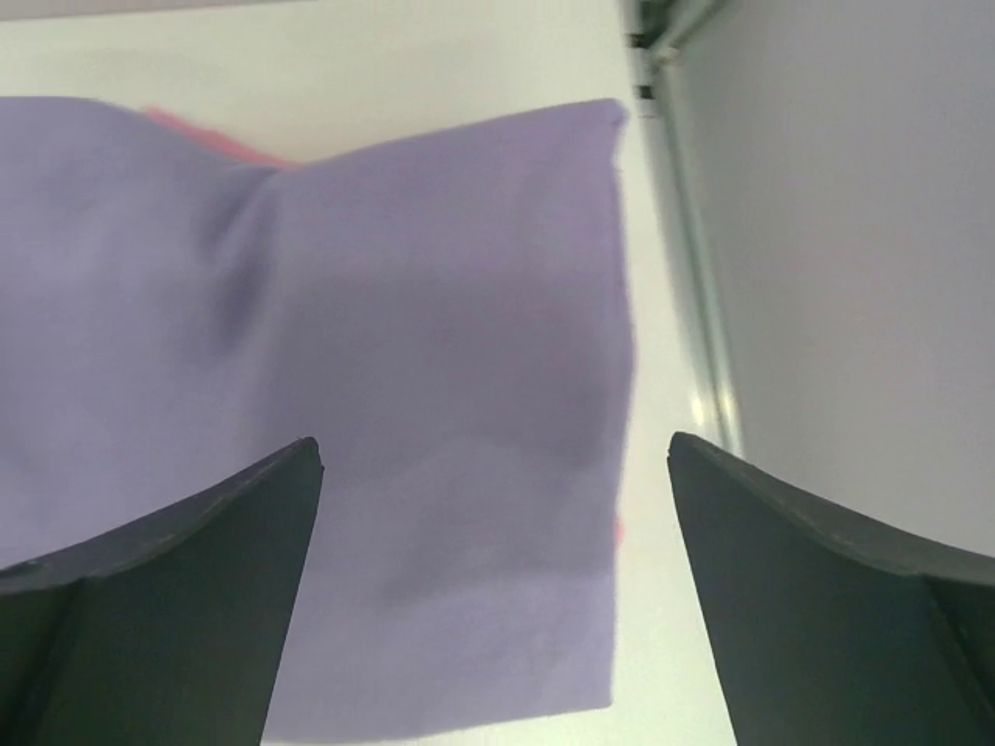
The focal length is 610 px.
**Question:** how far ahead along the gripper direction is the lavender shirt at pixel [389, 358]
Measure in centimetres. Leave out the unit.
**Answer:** 7.0

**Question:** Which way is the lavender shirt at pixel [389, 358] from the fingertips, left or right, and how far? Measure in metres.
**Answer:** left 0.040

